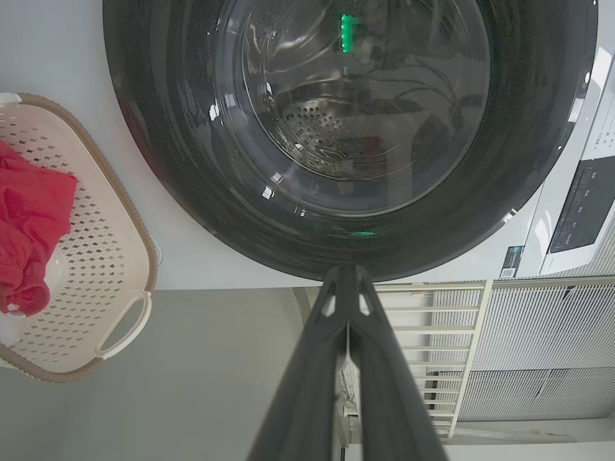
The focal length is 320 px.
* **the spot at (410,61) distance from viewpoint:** 33 cm
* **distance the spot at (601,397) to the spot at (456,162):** 257 cm
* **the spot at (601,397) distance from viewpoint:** 182 cm
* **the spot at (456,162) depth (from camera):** 36 cm
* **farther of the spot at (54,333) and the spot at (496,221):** The spot at (54,333)
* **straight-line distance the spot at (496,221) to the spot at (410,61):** 21 cm
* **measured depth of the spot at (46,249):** 39 cm
